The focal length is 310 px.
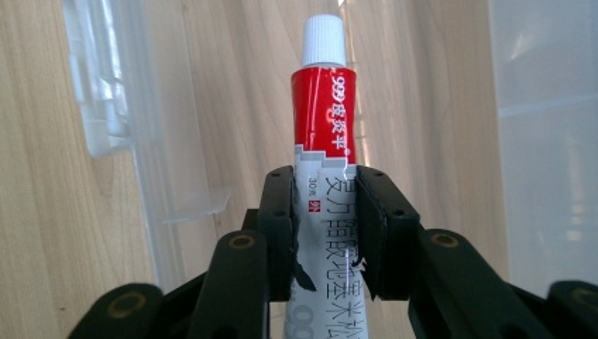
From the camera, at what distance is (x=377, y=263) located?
0.076 metres

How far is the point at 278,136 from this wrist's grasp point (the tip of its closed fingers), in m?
0.093

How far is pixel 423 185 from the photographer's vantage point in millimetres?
217

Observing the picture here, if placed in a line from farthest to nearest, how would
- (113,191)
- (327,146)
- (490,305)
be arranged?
(113,191), (327,146), (490,305)

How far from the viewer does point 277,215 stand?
0.077m

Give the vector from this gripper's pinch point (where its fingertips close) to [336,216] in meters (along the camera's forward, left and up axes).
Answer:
(-0.022, -0.002, -0.007)

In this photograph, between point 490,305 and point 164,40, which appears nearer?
point 490,305

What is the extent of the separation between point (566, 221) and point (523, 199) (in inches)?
1.71

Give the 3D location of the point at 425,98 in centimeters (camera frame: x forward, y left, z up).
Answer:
(21.2, -8.8, 5.0)

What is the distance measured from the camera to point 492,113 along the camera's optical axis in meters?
0.221

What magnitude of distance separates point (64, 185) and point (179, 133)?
0.073m

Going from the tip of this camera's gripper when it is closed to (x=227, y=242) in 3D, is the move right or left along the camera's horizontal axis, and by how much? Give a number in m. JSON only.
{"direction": "left", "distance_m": 0.025}

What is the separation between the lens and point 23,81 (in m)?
0.174

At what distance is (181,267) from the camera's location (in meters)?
0.193

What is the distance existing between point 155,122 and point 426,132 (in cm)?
17.9

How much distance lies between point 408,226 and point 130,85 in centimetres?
18.0

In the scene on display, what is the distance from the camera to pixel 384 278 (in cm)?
7.5

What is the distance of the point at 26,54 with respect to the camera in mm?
173

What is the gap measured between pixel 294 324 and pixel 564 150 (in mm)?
259

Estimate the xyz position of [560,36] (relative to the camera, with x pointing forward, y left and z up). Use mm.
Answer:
(225, -193, 98)

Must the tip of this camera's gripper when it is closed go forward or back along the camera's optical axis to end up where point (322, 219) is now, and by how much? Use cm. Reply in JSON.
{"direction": "back", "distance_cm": 2.3}

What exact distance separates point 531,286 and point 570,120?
0.428 feet

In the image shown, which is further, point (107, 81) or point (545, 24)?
point (545, 24)

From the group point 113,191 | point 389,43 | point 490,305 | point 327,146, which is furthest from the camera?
point 389,43

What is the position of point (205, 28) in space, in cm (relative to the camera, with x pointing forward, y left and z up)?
(18.8, 5.7, 8.7)

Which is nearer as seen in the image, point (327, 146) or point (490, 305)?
point (490, 305)

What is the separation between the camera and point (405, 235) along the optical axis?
0.240 ft
